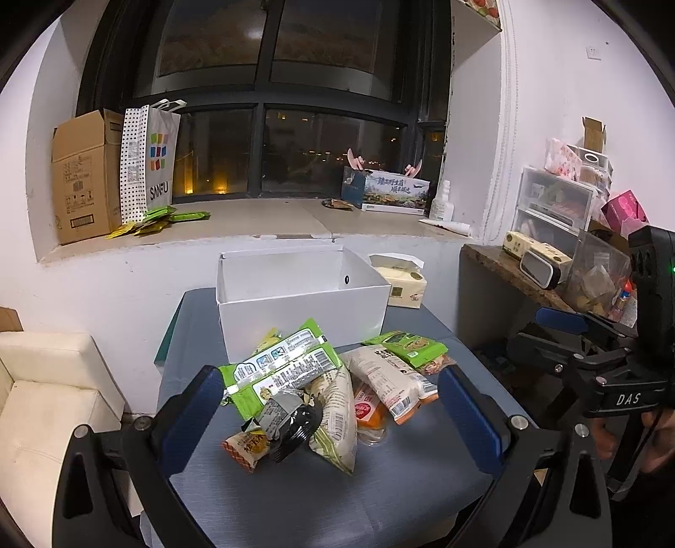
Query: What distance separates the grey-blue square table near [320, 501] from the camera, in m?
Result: roughly 0.219m
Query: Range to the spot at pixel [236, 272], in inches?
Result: roughly 20.6in
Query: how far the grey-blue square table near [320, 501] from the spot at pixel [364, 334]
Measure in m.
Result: roughly 0.303m
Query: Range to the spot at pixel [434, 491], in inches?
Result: roughly 9.0in
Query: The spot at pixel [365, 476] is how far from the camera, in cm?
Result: roughly 25.2cm
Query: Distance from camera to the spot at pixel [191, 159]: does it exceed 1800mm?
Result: no
